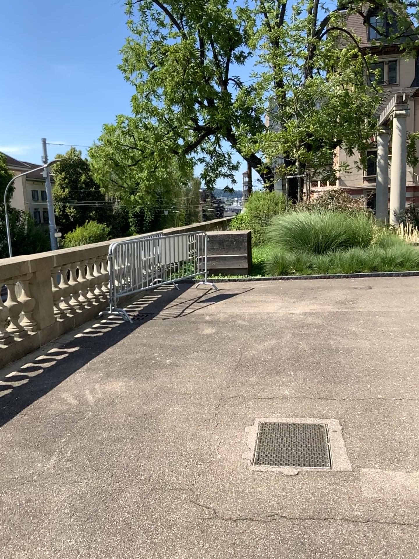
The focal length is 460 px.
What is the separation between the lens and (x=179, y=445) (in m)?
3.00

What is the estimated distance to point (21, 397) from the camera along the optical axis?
13.1 ft

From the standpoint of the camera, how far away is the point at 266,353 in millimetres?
4766

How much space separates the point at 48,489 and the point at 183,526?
884 millimetres

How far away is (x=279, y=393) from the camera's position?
12.2 feet

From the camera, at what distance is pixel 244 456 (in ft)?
9.19

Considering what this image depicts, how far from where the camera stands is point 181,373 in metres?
4.37

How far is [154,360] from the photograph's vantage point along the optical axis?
4.83m

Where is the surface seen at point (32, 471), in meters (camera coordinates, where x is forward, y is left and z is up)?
(2.83, 1.07, -1.21)

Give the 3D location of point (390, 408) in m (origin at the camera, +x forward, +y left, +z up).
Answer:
(3.27, -1.28, -0.95)

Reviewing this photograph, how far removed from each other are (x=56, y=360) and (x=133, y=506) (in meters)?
2.85

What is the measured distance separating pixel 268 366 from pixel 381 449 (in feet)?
5.51

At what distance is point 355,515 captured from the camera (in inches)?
87.1

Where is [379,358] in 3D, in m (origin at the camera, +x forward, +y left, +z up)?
(4.32, -1.59, -0.79)

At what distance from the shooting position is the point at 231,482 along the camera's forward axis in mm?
2549

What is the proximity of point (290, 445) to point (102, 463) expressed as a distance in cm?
117

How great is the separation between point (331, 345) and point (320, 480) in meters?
2.47
